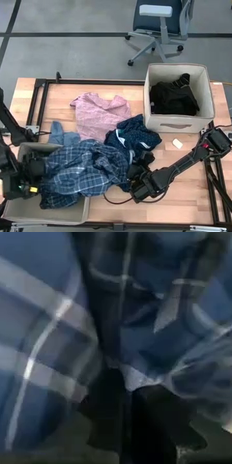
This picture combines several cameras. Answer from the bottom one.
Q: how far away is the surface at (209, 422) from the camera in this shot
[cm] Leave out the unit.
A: 7.1
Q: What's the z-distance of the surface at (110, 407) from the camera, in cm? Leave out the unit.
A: 7.7
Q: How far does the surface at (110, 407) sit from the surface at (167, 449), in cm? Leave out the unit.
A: 1.8
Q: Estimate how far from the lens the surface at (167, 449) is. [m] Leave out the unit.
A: 0.064
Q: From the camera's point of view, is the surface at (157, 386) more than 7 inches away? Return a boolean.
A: false
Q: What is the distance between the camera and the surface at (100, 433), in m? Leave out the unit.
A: 0.065
